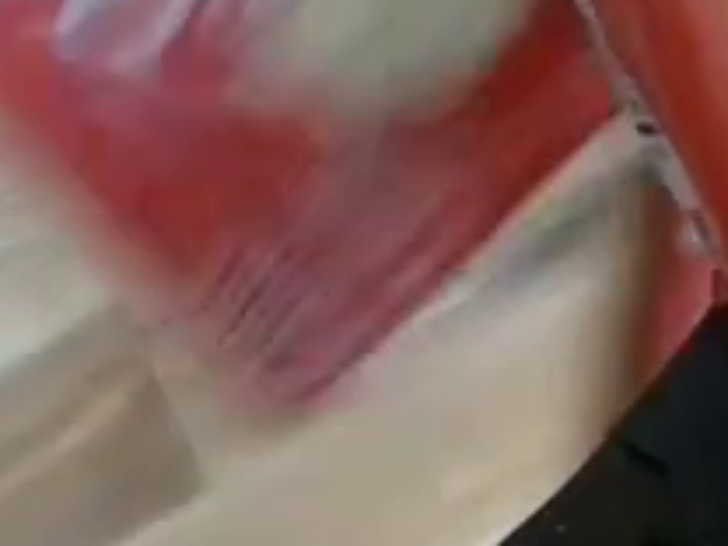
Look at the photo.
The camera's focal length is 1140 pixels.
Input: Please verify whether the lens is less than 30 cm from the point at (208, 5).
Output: Yes.
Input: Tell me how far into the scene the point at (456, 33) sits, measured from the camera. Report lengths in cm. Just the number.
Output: 25.0
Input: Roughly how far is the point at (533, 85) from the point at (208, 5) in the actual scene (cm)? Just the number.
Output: 7.5
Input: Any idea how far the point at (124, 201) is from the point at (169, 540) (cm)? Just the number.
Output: 6.4
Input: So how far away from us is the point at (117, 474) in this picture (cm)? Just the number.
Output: 22.8
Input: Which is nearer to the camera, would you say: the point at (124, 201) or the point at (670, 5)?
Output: point at (670, 5)
